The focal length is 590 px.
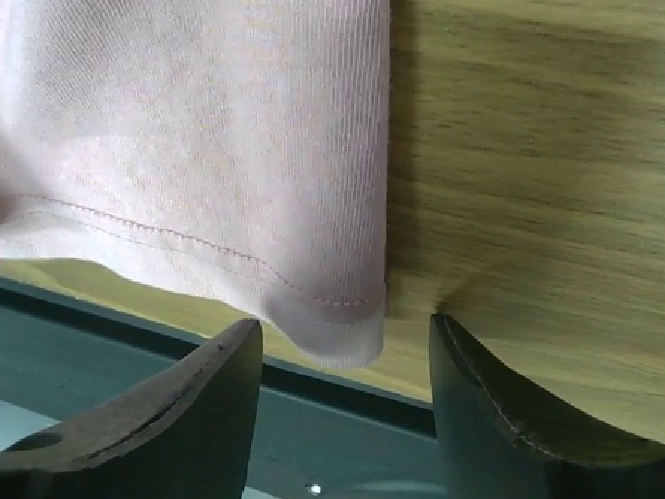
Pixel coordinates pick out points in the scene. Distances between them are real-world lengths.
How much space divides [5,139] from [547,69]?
0.383ft

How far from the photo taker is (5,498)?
0.047 meters

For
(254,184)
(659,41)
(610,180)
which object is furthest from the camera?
(254,184)

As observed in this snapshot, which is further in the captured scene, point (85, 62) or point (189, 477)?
point (85, 62)

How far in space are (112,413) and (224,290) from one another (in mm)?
70

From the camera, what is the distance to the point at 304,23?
3.64 inches

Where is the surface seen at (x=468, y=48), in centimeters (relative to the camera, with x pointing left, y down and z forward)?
(-2.1, -3.1, 9.1)

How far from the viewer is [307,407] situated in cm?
22.0

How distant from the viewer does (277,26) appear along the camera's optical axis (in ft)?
0.312

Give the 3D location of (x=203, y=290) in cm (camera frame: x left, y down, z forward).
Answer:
(3.5, 1.1, 16.2)

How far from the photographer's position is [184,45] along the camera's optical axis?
10.8 centimetres

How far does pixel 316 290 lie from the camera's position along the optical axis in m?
0.134

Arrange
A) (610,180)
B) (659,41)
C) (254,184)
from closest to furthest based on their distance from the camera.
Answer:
(659,41) < (610,180) < (254,184)

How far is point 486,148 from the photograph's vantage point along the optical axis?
10.4 cm

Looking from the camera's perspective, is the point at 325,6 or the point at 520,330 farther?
the point at 520,330

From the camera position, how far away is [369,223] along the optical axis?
0.119 meters

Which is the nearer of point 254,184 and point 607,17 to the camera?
point 607,17

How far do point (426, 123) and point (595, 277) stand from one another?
0.049 meters

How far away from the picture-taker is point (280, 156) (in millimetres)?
115

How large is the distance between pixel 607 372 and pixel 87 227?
0.448 ft

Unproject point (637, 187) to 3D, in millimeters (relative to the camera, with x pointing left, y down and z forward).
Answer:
(-52, -11, 98)

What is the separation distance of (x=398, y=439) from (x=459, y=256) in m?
0.109
